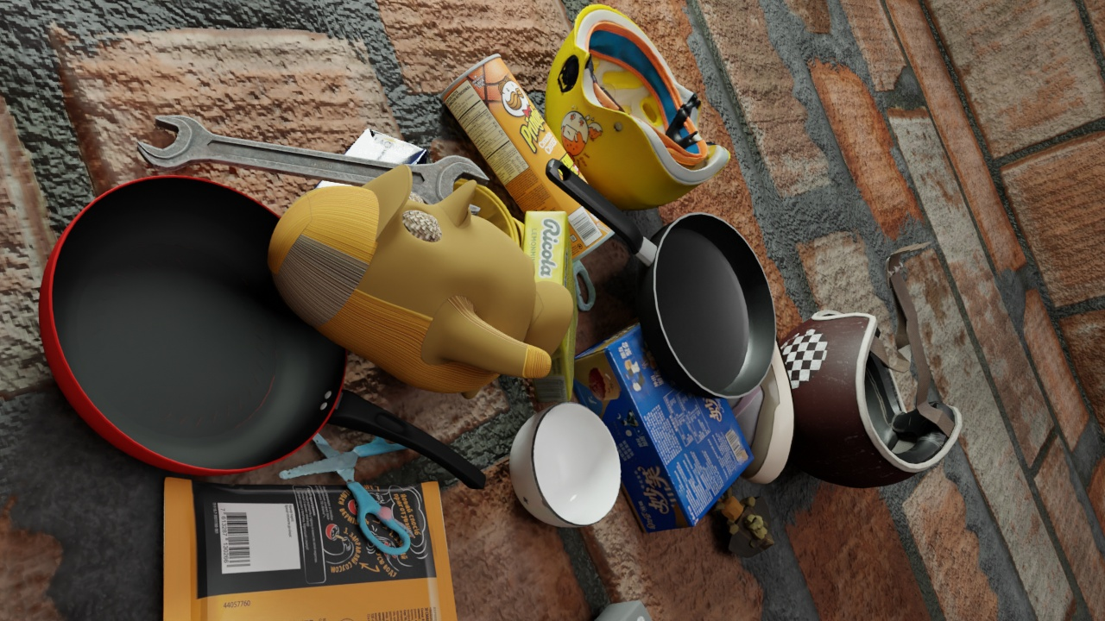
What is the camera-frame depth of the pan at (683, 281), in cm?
82.5
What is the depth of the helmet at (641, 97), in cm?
91.0
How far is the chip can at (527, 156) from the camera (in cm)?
82.2
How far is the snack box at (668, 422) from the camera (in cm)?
86.5
